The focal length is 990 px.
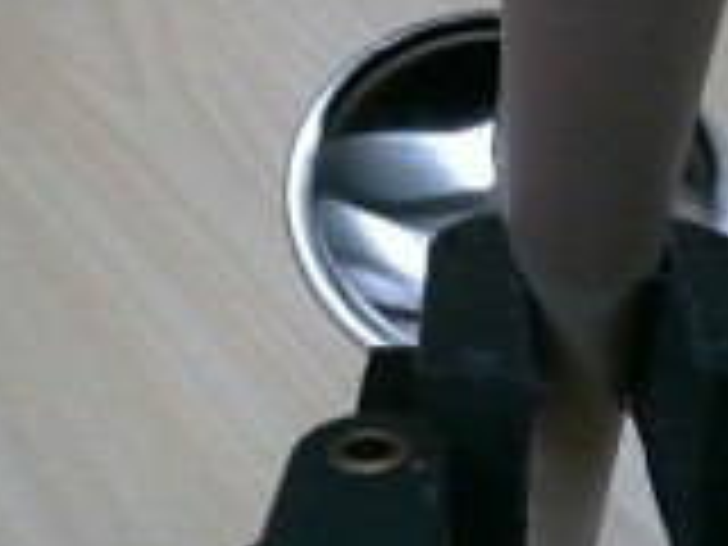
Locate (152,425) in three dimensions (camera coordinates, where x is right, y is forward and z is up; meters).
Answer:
(-0.059, 0.294, -0.043)

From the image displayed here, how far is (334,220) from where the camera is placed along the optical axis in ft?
1.043

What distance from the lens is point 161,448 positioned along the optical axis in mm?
291

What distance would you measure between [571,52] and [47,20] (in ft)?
1.088

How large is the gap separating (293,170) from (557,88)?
255 mm

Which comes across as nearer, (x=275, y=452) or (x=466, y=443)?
(x=466, y=443)

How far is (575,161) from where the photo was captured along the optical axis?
0.254 ft

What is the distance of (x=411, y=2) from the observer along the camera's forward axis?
1.186 feet

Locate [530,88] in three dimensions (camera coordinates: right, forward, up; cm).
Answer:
(1.3, 7.5, 1.4)

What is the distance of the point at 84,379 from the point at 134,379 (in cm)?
1.4

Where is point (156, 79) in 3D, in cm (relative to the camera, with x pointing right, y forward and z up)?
(-7.0, 35.2, 6.7)

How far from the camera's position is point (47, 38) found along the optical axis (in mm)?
363

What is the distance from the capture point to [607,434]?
0.104m

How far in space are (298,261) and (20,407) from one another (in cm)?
8.9

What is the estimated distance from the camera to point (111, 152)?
0.339 meters

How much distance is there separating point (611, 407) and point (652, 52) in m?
0.044

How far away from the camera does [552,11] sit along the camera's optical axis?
0.067 meters

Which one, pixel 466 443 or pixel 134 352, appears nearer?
pixel 466 443

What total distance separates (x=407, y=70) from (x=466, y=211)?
5.8 cm

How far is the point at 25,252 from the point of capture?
323mm
